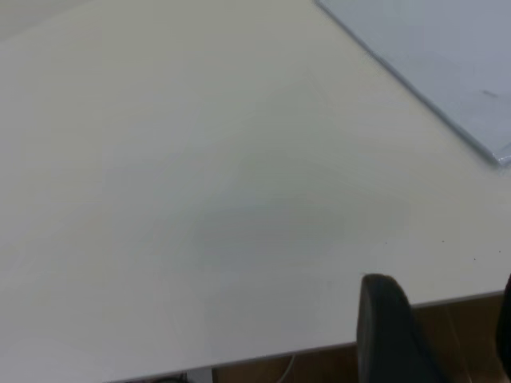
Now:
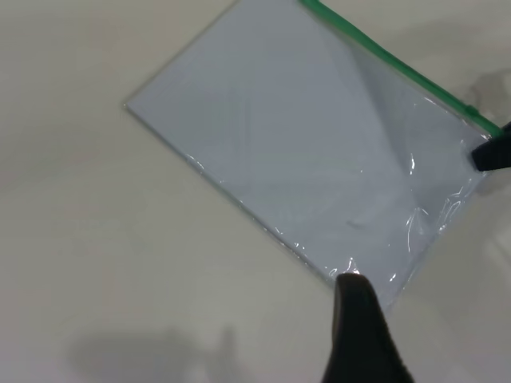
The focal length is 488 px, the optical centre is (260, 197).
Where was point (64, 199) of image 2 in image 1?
[258, 51]
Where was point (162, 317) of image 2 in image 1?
[312, 134]
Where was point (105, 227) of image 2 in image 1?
[282, 71]
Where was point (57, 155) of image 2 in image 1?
[258, 25]
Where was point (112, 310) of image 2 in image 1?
[277, 123]
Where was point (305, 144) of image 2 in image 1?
[453, 31]
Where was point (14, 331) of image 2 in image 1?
[210, 124]
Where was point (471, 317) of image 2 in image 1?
out of view
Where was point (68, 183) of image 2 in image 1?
[262, 42]
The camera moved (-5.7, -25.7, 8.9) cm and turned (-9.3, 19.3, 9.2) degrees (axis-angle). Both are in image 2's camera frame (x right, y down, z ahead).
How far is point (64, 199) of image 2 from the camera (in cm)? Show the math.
In image 1: (258, 51)
Lens distortion: small
With the camera's turn undone = (258, 51) rotated by (9.3, -19.3, -9.2) degrees = (46, -38)
Shift in y = -38 − 199 = -237 px
Pixels from centre = -38 − 197 = -235 px
Depth = (focal length × move down − pixels from centre × move ahead) / shift = (488 × (-25.7) − (-235) × 8.9) / (-237) = (-12541.6 − (-2091.5)) / (-237) = -10450.1 / (-237) = 44.1 cm
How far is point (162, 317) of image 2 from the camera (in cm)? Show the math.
In image 1: (312, 134)
Lens distortion: small
With the camera's turn undone = (312, 134) rotated by (9.3, -19.3, -9.2) degrees = (126, 54)
Shift in y = 54 − 317 = -263 px
Pixels from centre = 54 − 197 = -143 px
Depth = (focal length × move down − pixels from centre × move ahead) / shift = (488 × (-25.7) − (-143) × 8.9) / (-263) = (-12541.6 − (-1272.7)) / (-263) = -11268.9 / (-263) = 42.8 cm
